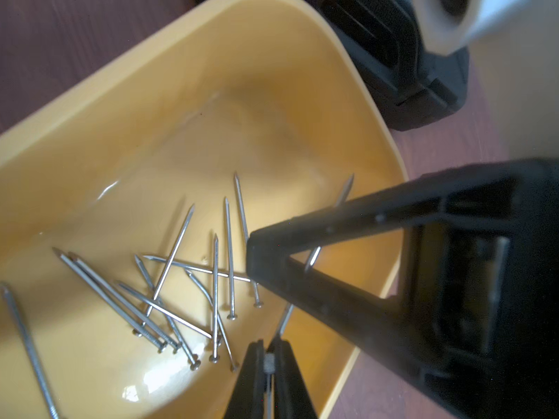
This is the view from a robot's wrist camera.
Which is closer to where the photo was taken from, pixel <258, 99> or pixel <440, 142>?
pixel <258, 99>

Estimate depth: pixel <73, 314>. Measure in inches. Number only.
4.6

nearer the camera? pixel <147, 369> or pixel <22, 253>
pixel <22, 253>

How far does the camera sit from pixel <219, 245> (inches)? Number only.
6.2

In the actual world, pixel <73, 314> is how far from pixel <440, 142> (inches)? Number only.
15.0

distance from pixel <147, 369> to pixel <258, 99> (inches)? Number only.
7.1

